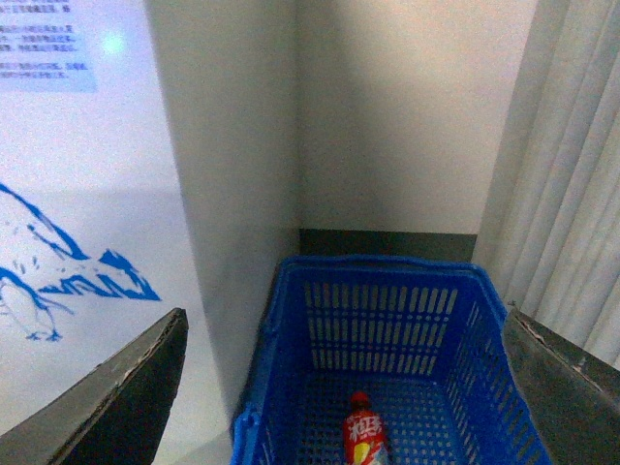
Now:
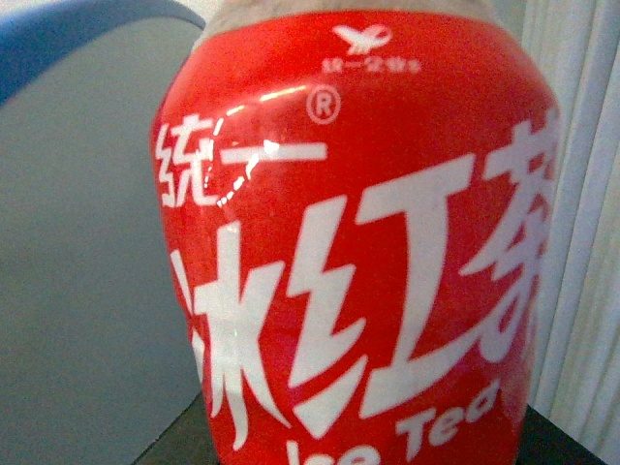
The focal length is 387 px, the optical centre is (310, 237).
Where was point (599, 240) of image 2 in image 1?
out of view
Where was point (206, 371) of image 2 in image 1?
moved
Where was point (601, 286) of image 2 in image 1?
out of view
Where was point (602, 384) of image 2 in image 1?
out of view
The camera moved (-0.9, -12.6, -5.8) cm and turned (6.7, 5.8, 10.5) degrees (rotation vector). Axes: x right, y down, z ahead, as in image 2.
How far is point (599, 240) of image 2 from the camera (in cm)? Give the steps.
Match in image 1: out of view, so can't triangulate
Depth ≈ 42.0 cm
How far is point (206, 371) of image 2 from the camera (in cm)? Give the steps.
Match in image 1: it moved, so can't triangulate
Depth ≈ 7.1 cm
